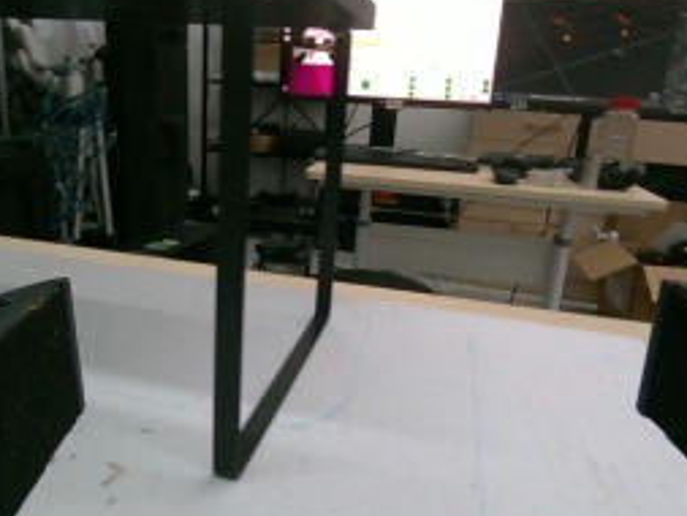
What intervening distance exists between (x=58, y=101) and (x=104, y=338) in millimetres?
2299

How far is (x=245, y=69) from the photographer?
20.4 centimetres

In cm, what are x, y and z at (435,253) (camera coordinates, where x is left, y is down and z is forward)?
(-27.3, -1.2, 180.3)

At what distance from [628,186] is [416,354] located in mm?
1179

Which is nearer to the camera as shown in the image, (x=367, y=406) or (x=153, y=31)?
(x=367, y=406)

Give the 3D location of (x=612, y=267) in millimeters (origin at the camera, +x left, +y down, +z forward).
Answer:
(-922, 34, 2099)

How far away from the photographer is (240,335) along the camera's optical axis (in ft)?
0.761

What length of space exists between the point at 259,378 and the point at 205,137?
10.129 feet

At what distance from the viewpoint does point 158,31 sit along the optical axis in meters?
2.336

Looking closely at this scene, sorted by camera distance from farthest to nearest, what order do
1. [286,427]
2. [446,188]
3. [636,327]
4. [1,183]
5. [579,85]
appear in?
[1,183] > [579,85] > [446,188] > [636,327] > [286,427]

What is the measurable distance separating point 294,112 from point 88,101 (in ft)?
4.127

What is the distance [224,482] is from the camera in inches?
9.96

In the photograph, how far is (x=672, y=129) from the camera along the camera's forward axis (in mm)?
2301

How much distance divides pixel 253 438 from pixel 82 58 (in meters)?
2.469

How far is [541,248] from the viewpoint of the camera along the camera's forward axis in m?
1.764

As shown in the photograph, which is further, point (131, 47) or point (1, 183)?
point (131, 47)

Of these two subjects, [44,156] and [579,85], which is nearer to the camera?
[579,85]

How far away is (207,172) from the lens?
3361 mm

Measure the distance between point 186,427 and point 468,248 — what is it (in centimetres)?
157.2

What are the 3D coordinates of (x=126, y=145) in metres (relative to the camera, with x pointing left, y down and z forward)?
(0.918, -0.475, 2.432)

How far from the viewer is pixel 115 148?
8.075ft

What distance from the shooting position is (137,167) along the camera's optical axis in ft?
8.040

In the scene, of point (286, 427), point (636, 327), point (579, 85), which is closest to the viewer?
point (286, 427)
